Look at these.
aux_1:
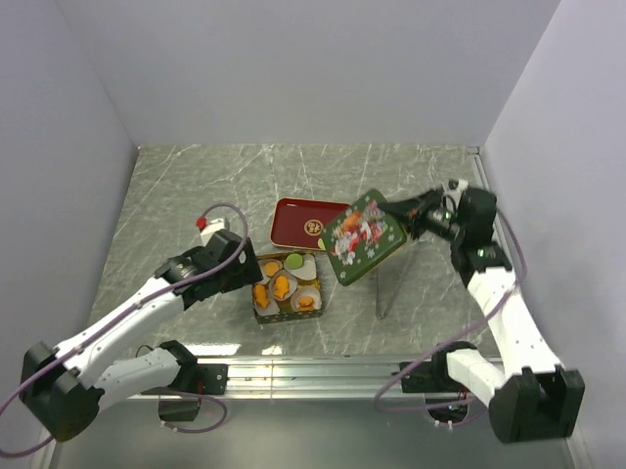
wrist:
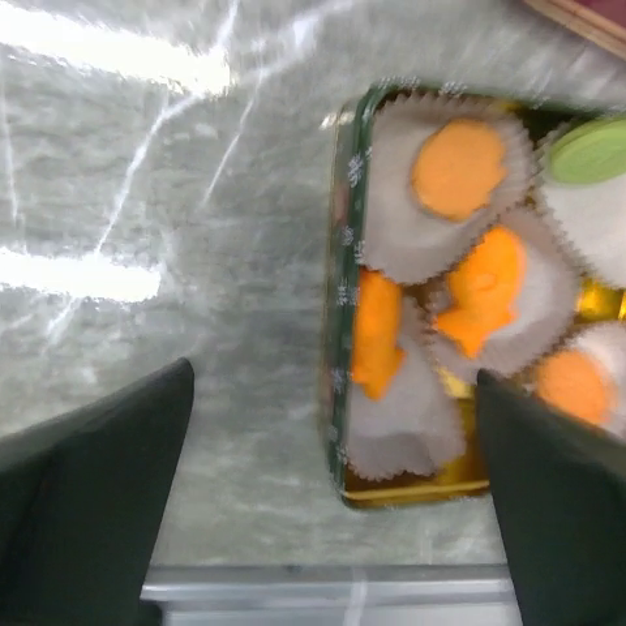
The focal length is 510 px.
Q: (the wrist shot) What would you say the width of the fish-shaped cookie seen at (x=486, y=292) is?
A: 0.054 meters
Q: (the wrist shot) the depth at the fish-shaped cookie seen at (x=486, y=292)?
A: 0.234 meters
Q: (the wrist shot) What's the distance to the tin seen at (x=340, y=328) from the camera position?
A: 0.196 meters
